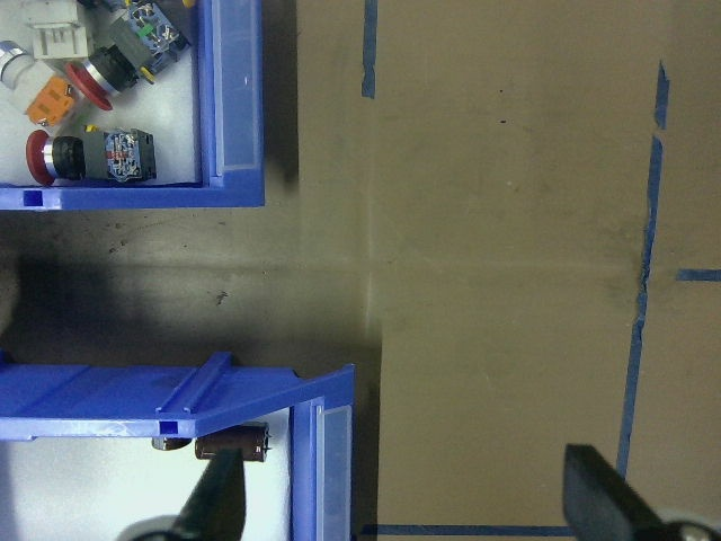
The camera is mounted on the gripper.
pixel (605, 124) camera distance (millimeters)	419
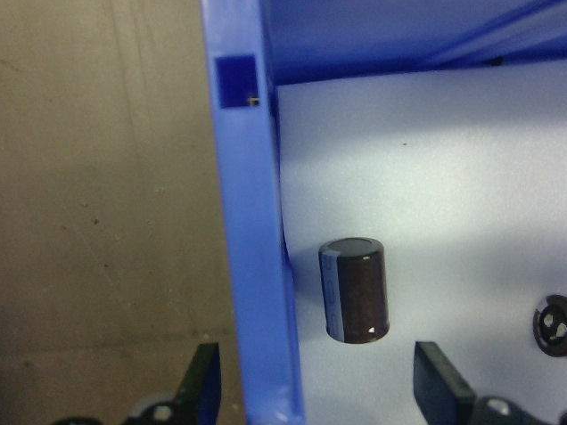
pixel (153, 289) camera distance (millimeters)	233
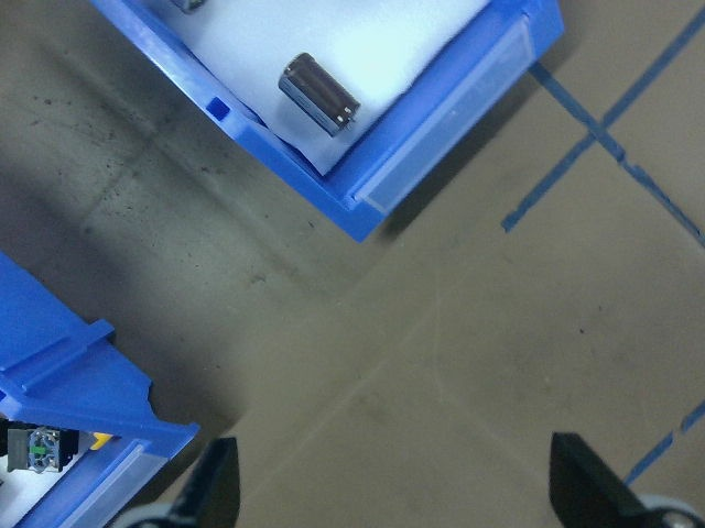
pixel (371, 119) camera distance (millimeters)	370
